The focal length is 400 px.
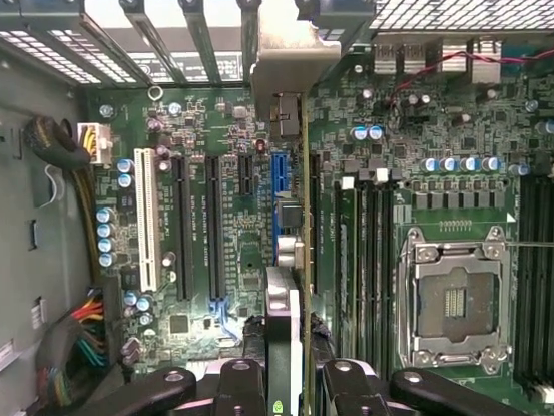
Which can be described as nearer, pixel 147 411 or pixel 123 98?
pixel 147 411

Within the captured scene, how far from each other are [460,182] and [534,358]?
0.432 feet

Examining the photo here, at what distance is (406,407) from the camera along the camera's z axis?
0.309ft

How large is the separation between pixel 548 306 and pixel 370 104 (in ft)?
0.598

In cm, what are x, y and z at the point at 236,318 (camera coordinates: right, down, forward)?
(-2.6, 7.2, 25.6)

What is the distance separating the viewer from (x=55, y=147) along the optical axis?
0.180 meters

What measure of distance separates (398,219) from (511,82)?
4.52 inches

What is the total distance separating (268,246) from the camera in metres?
0.254

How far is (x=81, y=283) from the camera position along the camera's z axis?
9.24 inches

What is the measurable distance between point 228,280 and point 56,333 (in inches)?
4.02

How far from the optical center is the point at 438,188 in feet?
0.850

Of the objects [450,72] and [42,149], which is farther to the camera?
[450,72]

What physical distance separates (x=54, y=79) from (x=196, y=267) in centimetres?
13.4

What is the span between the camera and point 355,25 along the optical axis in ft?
0.495

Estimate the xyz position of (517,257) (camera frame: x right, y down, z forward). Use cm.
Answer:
(16.1, 3.3, 26.7)

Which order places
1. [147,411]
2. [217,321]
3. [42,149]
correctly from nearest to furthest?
[147,411] → [42,149] → [217,321]

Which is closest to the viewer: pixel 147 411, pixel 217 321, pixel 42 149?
pixel 147 411

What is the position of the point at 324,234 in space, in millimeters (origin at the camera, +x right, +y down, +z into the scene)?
(30, 17, 254)

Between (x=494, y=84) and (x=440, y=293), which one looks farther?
(x=440, y=293)

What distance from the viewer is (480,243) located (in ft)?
0.849

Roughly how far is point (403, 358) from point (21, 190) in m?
0.246

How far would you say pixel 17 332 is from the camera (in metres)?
0.170

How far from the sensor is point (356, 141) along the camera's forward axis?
0.253 meters
